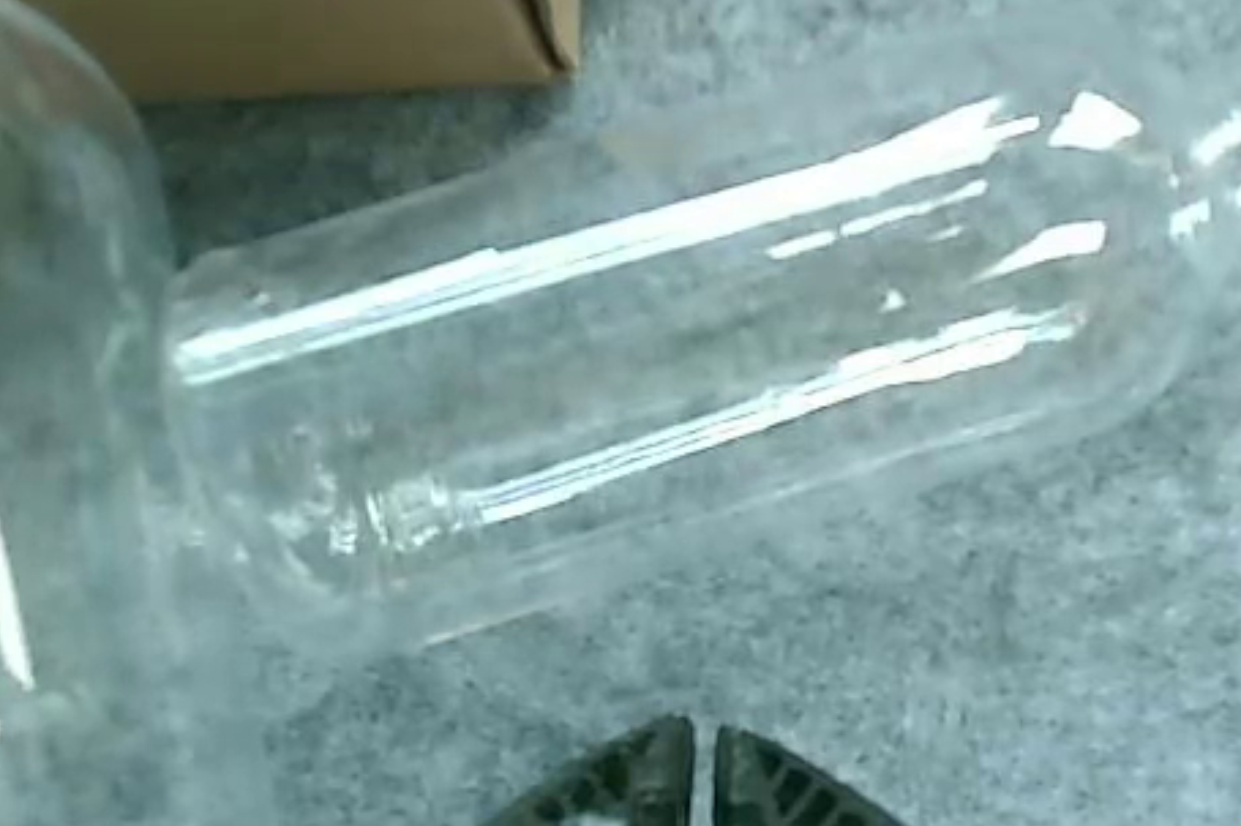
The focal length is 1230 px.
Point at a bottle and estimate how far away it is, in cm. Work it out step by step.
Location: (473, 399)
Opposite edges: (725, 107), (849, 494)
Apparent size = √((849 − 725)² + (494 − 107)²) = 406 px
Physical size ≈ 4.9 cm
Depth = focal length × physical size / apparent size = 1230 × 4.9 / 406 = 14.8 cm
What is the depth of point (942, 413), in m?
0.14
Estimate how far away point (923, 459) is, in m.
0.14
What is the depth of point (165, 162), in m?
0.15
